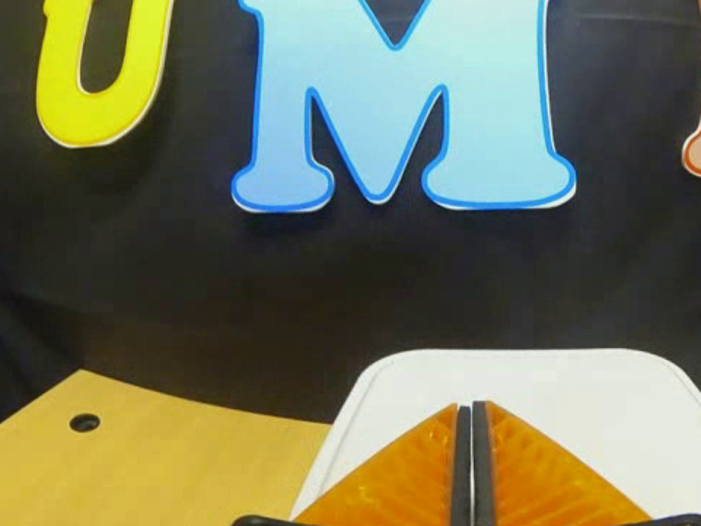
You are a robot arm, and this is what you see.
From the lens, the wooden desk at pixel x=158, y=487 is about 0.488 meters away.
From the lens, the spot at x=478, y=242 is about 0.437 meters away.
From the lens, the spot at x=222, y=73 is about 0.453 meters away.
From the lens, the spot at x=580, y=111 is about 0.370 meters away.
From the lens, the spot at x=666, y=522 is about 0.058 meters away.
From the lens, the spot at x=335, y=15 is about 0.395 meters away.
